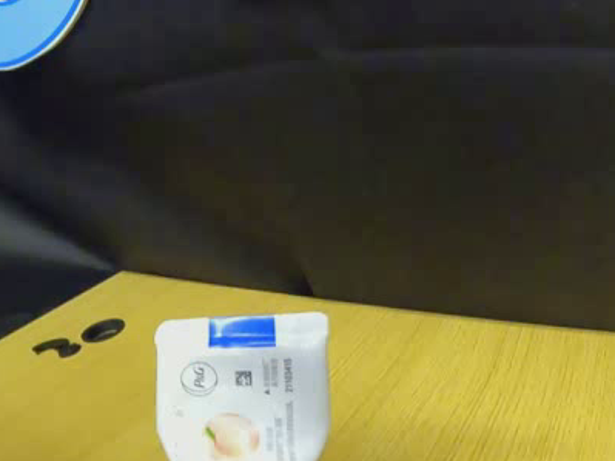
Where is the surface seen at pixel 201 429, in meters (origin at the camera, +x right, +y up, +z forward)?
(-0.026, -0.056, 0.113)

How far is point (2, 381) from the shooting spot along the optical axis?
1.410ft

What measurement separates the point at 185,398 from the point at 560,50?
10.61 inches

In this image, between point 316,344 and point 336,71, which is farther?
point 336,71

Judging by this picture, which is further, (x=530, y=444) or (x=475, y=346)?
(x=475, y=346)

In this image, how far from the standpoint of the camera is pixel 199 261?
531mm

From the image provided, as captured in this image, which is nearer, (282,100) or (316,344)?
(316,344)

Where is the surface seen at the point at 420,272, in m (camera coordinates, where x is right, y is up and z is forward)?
(0.091, -0.036, 0.392)

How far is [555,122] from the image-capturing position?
266mm

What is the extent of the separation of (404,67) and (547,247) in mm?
166

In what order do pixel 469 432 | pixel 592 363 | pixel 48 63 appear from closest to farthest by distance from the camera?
1. pixel 469 432
2. pixel 592 363
3. pixel 48 63

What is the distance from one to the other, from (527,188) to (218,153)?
0.804 ft

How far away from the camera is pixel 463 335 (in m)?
0.377

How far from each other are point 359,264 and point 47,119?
0.370 meters

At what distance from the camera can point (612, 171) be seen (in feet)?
0.865

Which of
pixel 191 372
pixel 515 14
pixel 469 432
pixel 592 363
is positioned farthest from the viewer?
pixel 592 363

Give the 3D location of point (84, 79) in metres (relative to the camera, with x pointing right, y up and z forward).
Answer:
(-0.203, 0.166, 0.416)

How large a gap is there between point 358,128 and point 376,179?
0.147 ft

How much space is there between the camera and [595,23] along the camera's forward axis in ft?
0.716

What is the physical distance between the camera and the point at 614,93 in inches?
9.31

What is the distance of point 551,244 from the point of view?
316 mm

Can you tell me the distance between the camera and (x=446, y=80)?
0.933ft

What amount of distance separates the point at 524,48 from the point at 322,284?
0.298m
